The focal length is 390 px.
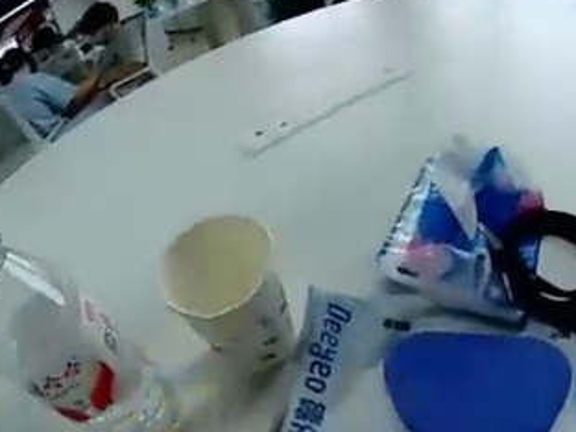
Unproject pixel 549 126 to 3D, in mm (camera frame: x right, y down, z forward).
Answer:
(291, -114, 364)

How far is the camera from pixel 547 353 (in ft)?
0.581

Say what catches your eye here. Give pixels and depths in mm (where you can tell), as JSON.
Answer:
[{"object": "crumpled blue-and-white plastic bag", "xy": [458, 224]}, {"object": "white round-edged table", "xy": [530, 67], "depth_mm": 491}, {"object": "upright cream paper cup", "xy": [228, 288], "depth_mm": 239}, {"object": "coiled black cable", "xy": [567, 270]}]

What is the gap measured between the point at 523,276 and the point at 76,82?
8.402 ft

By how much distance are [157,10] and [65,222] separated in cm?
293.2

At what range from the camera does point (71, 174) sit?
0.601 meters

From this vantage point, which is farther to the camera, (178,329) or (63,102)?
(63,102)

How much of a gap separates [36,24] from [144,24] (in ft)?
12.457

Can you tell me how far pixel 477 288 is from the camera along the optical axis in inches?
8.15

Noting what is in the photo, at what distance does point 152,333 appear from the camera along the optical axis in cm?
28.2

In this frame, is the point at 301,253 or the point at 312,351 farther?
the point at 301,253

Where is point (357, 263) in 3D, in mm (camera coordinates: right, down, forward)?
(51, 34, 283)

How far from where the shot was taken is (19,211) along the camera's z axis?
57.3 cm

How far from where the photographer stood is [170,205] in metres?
0.413

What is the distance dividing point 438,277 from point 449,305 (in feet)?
0.066

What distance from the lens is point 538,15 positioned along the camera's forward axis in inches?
29.05

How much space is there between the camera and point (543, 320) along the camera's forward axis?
0.636 feet

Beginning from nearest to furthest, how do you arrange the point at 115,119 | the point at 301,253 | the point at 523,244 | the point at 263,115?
1. the point at 523,244
2. the point at 301,253
3. the point at 263,115
4. the point at 115,119
